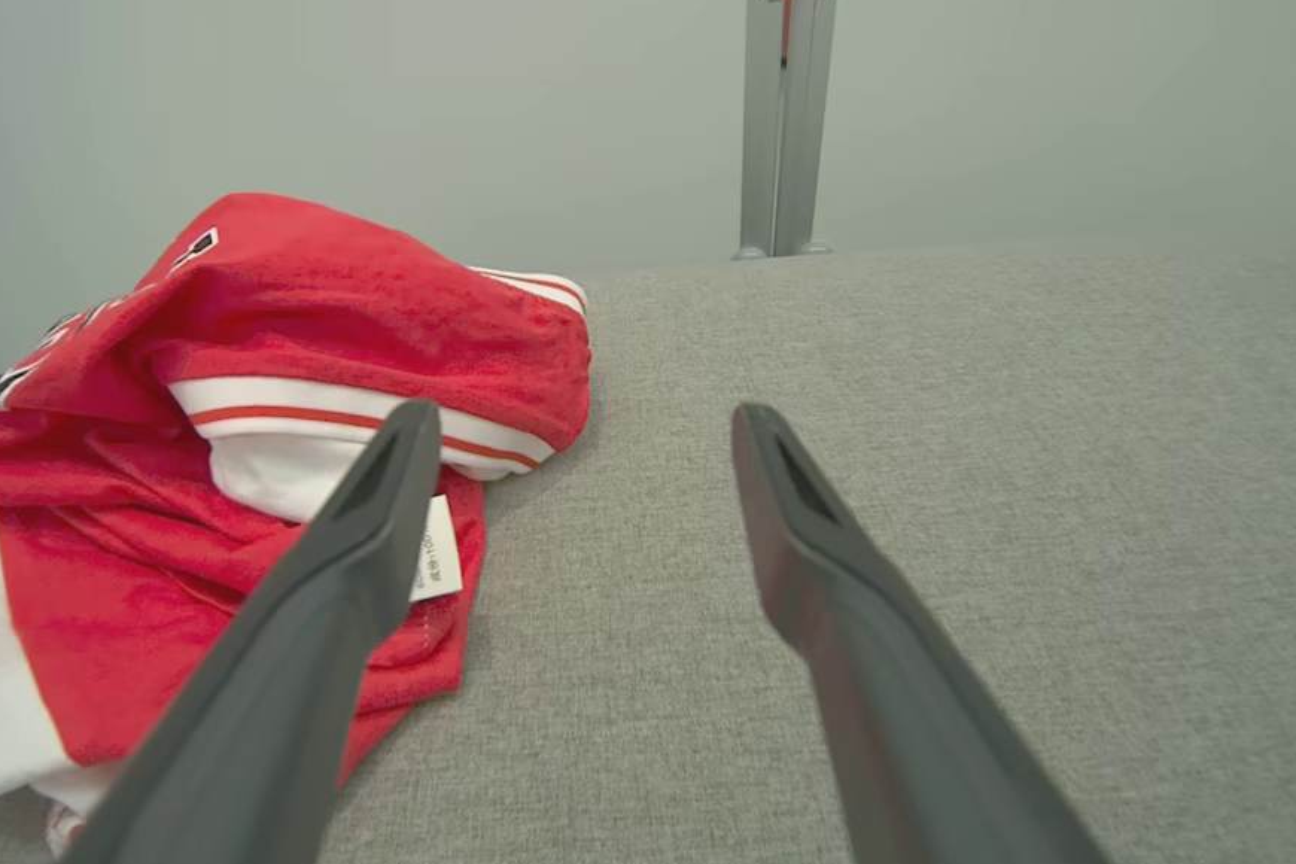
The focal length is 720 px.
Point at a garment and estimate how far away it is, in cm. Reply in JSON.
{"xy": [204, 468], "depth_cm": 22.6}
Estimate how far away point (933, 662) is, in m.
0.07
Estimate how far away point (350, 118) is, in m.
0.69
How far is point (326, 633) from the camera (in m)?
0.07
